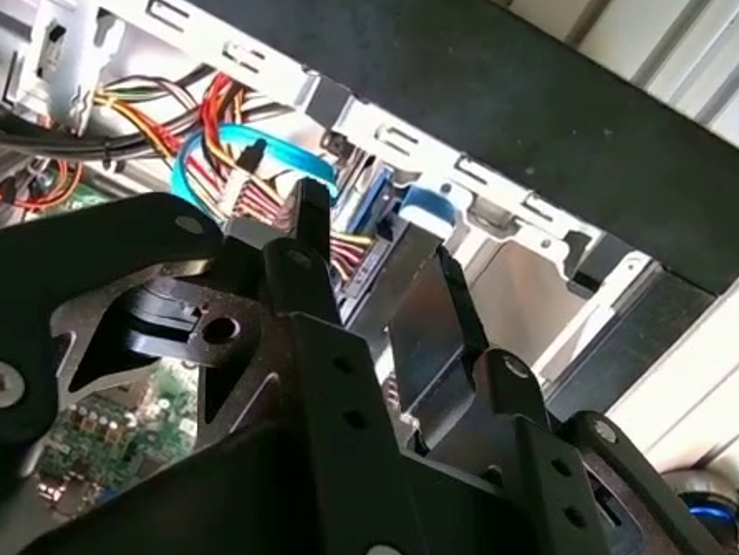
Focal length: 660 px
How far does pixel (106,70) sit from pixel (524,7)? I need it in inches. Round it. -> 8 inches
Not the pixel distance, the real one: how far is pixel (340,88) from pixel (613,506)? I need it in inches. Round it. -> 5 inches
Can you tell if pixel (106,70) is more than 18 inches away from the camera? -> no
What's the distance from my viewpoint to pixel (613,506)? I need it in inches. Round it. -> 4 inches
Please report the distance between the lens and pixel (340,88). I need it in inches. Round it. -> 7 inches
